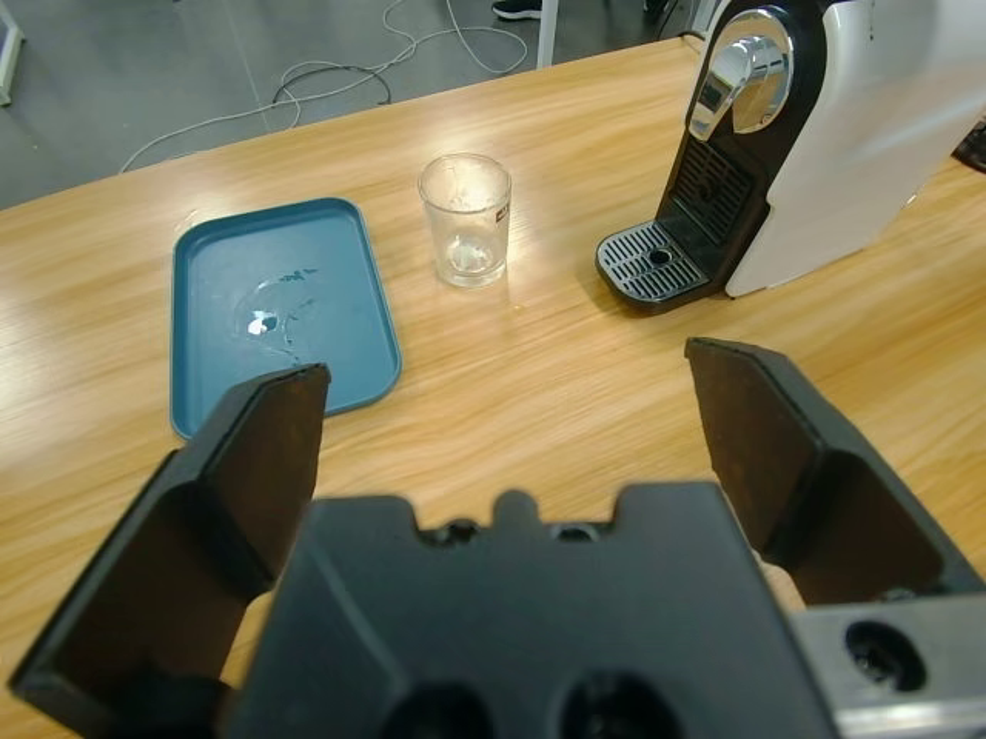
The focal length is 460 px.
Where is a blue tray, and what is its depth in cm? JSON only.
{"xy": [276, 316], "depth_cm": 39.1}
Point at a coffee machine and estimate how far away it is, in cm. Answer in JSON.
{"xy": [832, 140], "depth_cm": 27.8}
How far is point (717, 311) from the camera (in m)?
0.40
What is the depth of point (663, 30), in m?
2.21
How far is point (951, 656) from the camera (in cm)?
4.4
